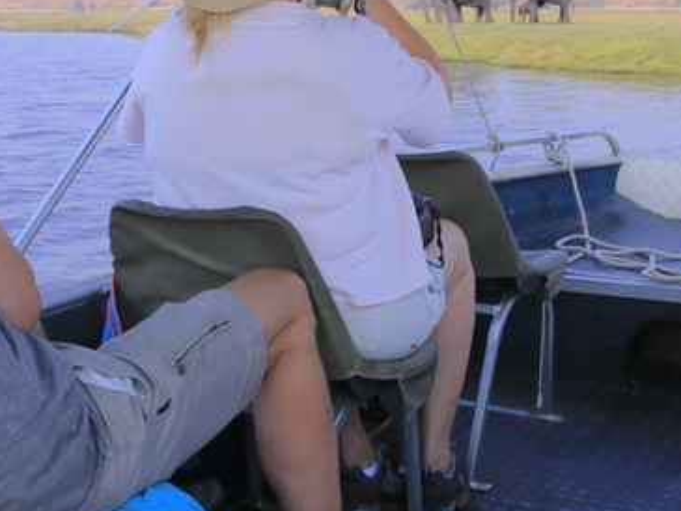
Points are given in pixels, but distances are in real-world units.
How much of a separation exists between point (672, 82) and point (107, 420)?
27.4 m

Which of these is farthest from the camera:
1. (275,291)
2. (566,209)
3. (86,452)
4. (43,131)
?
(43,131)

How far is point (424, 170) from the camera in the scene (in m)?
2.23

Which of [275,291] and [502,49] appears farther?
[502,49]

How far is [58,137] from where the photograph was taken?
244 inches

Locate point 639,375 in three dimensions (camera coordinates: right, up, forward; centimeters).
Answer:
(81, -32, 282)

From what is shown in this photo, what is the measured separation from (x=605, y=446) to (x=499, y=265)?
54 cm

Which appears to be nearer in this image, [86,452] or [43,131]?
[86,452]

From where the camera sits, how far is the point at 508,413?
265 centimetres

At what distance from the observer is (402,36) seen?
1779mm

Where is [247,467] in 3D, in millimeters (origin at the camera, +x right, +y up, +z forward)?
(-195, -439, 2173)

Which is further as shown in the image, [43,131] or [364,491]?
[43,131]

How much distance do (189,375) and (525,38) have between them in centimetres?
2950

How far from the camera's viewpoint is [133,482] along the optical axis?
3.82 feet

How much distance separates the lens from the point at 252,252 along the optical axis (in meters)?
1.47

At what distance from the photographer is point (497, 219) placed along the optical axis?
7.25 ft

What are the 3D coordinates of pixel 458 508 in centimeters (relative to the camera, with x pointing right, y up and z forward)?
(24, -51, 213)

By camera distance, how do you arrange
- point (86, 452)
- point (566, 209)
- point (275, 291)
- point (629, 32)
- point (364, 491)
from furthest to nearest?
point (629, 32) > point (566, 209) > point (364, 491) > point (275, 291) > point (86, 452)

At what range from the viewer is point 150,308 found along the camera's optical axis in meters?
1.64

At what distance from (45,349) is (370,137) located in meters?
0.61

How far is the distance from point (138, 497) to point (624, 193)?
333 cm

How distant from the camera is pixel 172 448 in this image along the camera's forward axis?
123 cm

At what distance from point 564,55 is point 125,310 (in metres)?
27.8
